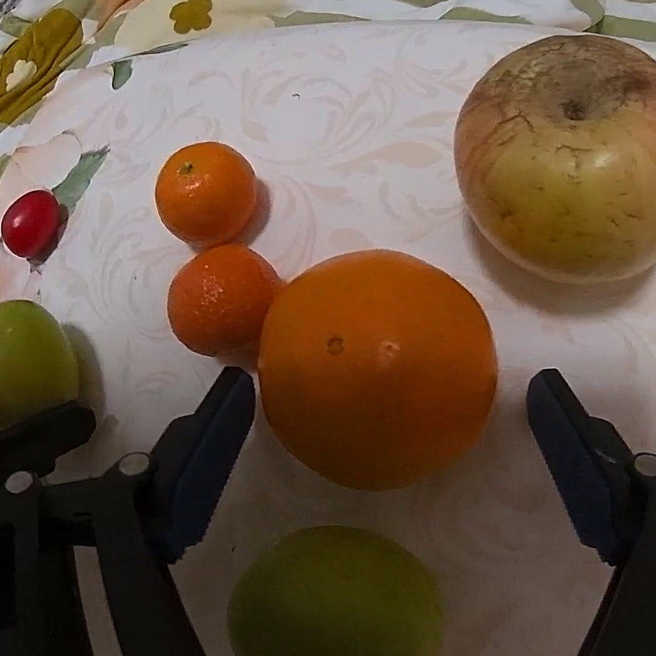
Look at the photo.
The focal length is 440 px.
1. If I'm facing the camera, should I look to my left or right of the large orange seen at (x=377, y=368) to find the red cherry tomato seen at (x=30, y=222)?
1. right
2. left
1.
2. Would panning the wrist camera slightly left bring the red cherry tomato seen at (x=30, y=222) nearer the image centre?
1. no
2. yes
2.
